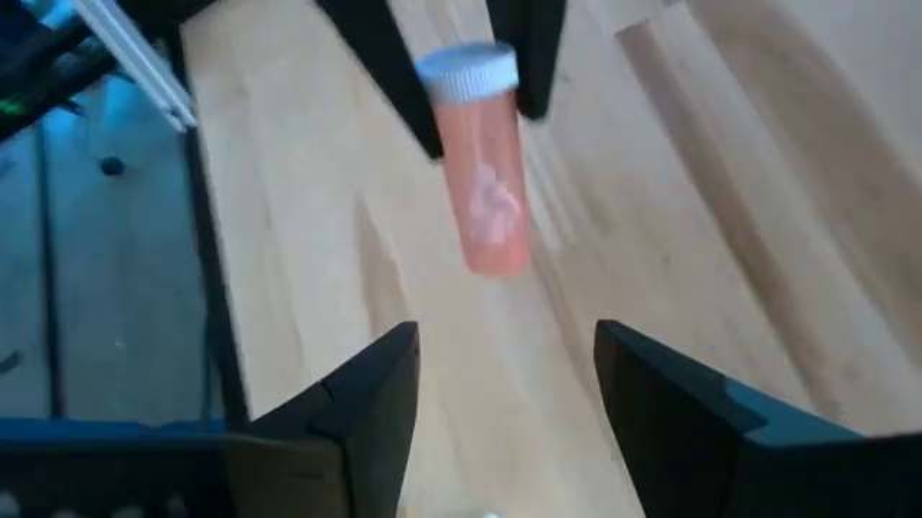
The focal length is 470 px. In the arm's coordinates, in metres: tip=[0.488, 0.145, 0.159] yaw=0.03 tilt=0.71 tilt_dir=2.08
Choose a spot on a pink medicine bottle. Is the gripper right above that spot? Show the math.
Pink medicine bottle: at (487, 187)
Where the gripper would land: (599, 364)
Offset right in the picture ≈ -0.007 m
Offset up in the picture ≈ 0.040 m
Picture right, in the arm's axes = (cos(yaw), sin(yaw)) = (cos(0.03), sin(0.03)) = (1.000, 0.030)
Picture up, in the arm's axes = (-sin(yaw), cos(yaw)) = (-0.030, 1.000)
Move = offset right × picture right + offset up × picture up = -0.007 × (1.000, 0.030) + 0.040 × (-0.030, 1.000) = (-0.008, 0.040) m
Goal = tip + move = (0.488, 0.145) + (-0.008, 0.040) = (0.480, 0.185) m
Length of the move = √((-0.008)² + 0.040²) = 0.041 m
Lined up (within 0.02 m)? 0.041 ≥ 0.02, so no
